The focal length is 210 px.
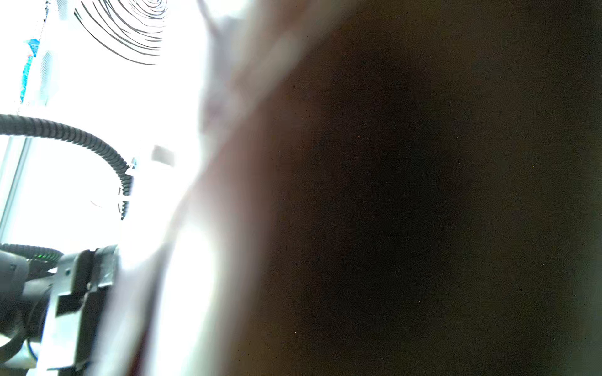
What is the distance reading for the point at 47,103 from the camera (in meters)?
0.471

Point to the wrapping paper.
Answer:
(406, 195)

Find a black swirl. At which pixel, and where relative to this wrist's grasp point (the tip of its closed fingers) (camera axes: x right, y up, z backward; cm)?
(130, 35), offset (-43.0, 42.1, -45.4)

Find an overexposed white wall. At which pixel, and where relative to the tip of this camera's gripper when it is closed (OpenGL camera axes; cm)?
[97, 84], offset (-49.8, 29.2, -43.3)

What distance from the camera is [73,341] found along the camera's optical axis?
0.091m

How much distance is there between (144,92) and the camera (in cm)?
57.6

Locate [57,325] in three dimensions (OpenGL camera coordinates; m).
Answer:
(-0.103, -0.056, -0.091)

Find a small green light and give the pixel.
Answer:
(41,258)

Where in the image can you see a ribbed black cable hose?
(81, 138)

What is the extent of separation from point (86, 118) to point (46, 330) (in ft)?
2.099

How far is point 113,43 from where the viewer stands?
534mm

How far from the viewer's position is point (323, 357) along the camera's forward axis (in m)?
0.062

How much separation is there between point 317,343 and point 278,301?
18mm

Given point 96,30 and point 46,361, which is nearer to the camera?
point 46,361

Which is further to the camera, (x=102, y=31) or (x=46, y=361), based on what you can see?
(x=102, y=31)

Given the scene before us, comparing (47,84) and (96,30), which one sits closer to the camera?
(47,84)

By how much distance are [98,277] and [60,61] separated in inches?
25.63

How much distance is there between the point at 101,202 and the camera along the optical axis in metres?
0.558

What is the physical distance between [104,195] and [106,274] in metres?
0.621

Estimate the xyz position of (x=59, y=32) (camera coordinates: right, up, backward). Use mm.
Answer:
(-501, 307, -445)

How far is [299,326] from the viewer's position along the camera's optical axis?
0.053 meters

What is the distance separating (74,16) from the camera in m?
0.482
